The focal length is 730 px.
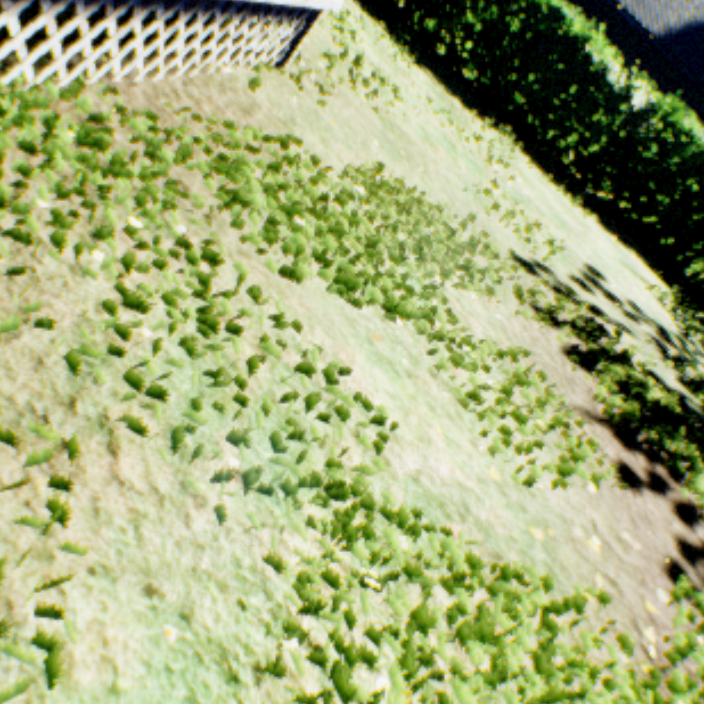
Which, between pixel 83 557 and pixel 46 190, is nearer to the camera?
pixel 83 557

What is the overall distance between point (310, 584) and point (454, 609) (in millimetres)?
752

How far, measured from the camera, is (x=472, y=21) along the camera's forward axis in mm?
15996

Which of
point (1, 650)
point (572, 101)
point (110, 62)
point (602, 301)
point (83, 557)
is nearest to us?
point (1, 650)

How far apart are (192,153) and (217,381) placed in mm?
2189

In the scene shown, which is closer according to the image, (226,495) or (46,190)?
(226,495)

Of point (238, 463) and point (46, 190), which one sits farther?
point (46, 190)

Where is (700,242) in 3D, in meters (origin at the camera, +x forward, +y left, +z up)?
(16.44, -7.91, 2.48)

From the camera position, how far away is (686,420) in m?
7.72

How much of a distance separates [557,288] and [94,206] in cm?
628

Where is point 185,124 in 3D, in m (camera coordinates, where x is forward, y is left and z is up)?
(5.27, 1.20, 1.64)

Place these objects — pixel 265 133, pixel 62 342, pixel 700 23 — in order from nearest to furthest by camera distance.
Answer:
1. pixel 62 342
2. pixel 265 133
3. pixel 700 23

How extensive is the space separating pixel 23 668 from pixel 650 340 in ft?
28.0

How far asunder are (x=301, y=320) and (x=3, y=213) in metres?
1.62

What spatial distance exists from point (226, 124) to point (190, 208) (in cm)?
175

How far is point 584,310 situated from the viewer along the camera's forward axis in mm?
8515

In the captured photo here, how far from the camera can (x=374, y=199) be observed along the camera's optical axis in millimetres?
6582

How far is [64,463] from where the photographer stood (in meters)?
2.53

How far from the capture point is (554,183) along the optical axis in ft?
44.0

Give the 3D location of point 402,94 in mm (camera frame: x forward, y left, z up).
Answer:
(11119, -772, 3935)

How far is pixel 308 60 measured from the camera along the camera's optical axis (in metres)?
8.78

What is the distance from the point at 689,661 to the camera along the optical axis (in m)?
4.12

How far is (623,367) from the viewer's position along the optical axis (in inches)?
297
